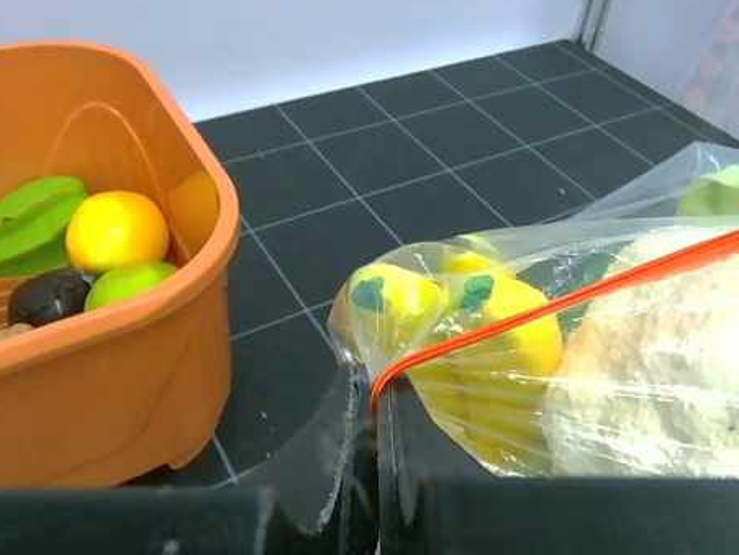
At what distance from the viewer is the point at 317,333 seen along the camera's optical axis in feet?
1.588

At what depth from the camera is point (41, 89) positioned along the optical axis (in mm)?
446

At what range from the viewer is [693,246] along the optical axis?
17.6 cm

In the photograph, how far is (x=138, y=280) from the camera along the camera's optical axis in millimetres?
385

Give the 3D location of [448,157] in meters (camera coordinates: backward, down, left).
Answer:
(-0.667, -0.122, -0.081)

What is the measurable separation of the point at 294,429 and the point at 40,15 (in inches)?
17.16

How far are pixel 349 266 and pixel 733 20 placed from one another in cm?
55.3

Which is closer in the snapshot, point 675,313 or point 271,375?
point 675,313

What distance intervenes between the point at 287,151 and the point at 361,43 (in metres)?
0.193

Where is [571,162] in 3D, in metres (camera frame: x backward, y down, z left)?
(-0.676, -0.120, -0.212)

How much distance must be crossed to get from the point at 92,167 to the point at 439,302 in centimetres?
39.9

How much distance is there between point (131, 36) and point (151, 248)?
293mm

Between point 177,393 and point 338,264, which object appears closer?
point 177,393

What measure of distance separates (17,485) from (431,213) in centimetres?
40.0

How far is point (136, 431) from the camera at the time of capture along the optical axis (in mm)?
332

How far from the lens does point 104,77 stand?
441mm

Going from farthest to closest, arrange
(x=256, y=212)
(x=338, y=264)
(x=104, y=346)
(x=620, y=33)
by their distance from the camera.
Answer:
1. (x=620, y=33)
2. (x=256, y=212)
3. (x=338, y=264)
4. (x=104, y=346)

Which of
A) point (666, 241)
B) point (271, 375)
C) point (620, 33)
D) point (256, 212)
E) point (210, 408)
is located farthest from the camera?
point (620, 33)

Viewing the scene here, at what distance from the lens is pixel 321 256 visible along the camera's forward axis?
1.797 feet

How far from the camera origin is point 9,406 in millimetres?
274

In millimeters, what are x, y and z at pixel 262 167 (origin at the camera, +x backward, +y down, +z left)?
(-636, -106, 103)

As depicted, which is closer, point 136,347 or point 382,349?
point 382,349

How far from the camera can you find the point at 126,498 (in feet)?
0.112
